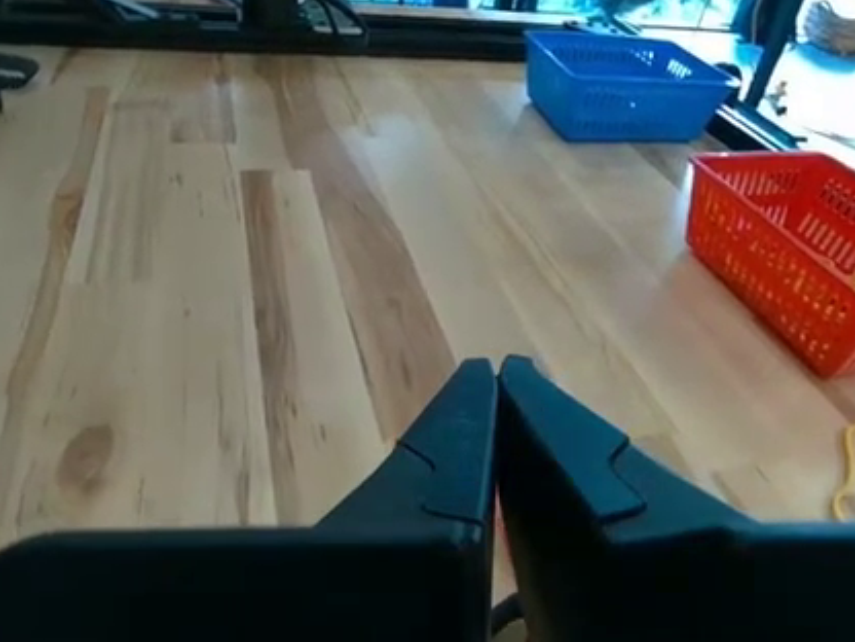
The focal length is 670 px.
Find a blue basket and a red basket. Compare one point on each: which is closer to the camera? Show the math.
Blue basket: at (619, 87), depth: about 51.1 cm
Red basket: at (816, 202), depth: about 43.8 cm
Compare the depths: 43.8 < 51.1
Closer to the camera: red basket
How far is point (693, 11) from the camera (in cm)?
361.7
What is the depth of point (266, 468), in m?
0.25
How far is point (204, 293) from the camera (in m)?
0.33
